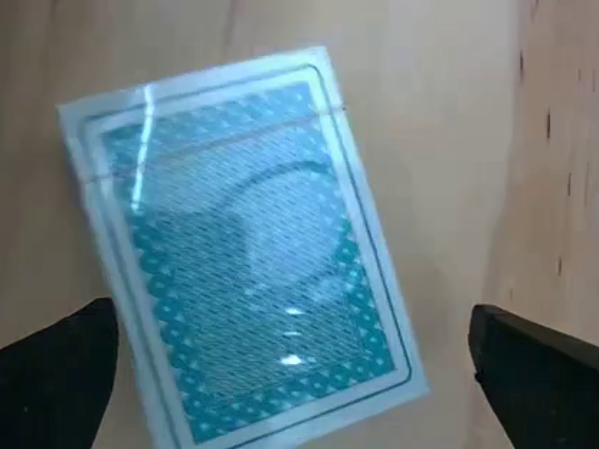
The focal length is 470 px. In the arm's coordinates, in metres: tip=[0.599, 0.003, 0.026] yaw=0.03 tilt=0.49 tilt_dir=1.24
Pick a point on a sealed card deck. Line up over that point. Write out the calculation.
Sealed card deck: at (244, 251)
Where the gripper would land: (297, 322)
Offset right in the picture ≈ -0.014 m
Offset up in the picture ≈ 0.015 m
Picture right, in the arm's axes = (cos(yaw), sin(yaw)) = (cos(0.03), sin(0.03)) = (1.000, 0.030)
Picture up, in the arm's axes = (-sin(yaw), cos(yaw)) = (-0.030, 1.000)
Move = offset right × picture right + offset up × picture up = -0.014 × (1.000, 0.030) + 0.015 × (-0.030, 1.000) = (-0.014, 0.015) m
New position = tip + move = (0.599, 0.003) + (-0.014, 0.015) = (0.585, 0.018) m
Length of the move = √((-0.014)² + 0.015²) = 0.021 m
Lined up before the move (within 0.02 m)? 0.021 ≥ 0.02, so no
